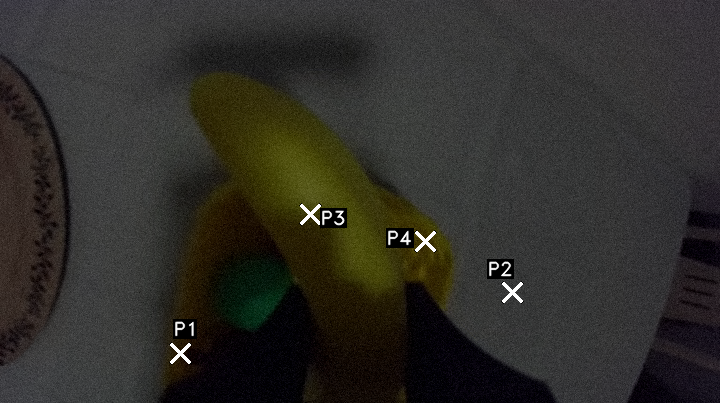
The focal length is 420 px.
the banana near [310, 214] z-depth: 3.8 inches
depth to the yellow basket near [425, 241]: 11.5 inches
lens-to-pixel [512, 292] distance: 17.2 inches
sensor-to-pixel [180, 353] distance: 10.2 inches
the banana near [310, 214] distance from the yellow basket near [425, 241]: 8.0 inches
